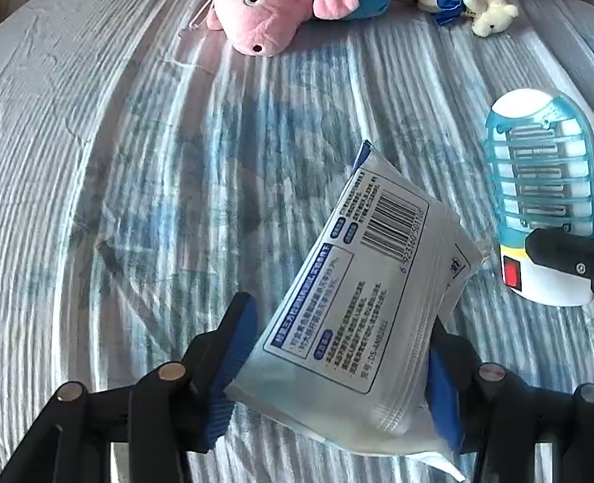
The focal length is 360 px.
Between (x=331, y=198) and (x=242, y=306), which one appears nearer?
(x=242, y=306)

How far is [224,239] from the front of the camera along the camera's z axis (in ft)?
0.719

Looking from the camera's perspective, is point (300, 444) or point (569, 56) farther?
point (569, 56)

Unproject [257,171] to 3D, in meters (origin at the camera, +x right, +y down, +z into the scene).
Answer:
(-0.027, -0.047, 0.239)

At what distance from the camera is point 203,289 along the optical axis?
0.679ft

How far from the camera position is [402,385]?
0.277 feet

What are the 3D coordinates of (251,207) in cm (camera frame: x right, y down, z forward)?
(-2.9, -2.1, 22.8)

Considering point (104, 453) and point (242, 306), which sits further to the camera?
point (242, 306)

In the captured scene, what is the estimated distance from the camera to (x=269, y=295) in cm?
20.5

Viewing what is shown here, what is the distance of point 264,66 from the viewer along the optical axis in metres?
0.283

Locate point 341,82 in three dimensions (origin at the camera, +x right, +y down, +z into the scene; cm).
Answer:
(3.6, -13.2, 27.4)

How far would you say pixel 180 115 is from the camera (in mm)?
260

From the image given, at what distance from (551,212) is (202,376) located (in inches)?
6.64

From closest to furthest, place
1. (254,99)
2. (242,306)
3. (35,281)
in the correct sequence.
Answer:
(242,306) < (35,281) < (254,99)

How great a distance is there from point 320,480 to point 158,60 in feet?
1.170

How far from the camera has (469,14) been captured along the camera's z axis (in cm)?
29.8

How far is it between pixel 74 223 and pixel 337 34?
0.932 feet

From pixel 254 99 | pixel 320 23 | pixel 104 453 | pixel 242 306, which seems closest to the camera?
pixel 104 453

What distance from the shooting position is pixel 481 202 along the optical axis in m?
0.228

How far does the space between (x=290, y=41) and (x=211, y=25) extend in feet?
0.283

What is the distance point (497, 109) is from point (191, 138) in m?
0.206

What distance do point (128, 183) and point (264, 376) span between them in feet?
0.672

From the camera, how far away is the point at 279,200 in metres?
0.230
